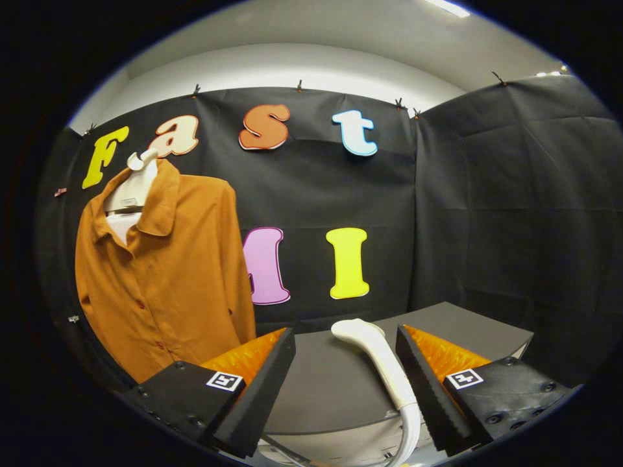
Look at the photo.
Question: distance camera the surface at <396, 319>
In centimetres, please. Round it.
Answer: Around 43 centimetres.

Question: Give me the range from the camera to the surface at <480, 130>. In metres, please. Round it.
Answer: Around 0.59 metres.

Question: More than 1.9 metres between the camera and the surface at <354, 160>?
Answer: Nope.

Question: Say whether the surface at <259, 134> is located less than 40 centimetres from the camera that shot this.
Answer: Nope.

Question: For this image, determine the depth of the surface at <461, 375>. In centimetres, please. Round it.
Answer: Around 5 centimetres.

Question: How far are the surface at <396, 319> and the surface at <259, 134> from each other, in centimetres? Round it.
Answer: Around 85 centimetres.

